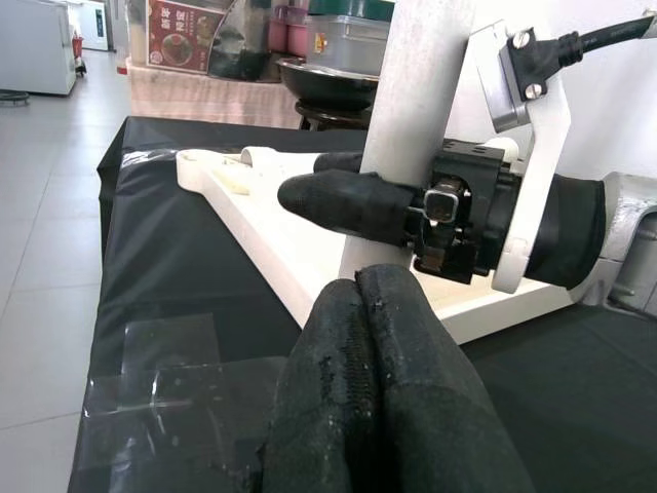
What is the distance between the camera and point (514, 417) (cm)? Close to 24.4 cm.
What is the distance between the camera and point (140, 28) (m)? Estimated at 1.005 m.
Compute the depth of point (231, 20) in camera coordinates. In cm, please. It's about 106.3 cm away.
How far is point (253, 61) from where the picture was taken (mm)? Estimated at 1130 mm.
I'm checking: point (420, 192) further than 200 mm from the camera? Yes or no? No.
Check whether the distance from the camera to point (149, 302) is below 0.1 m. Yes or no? No.
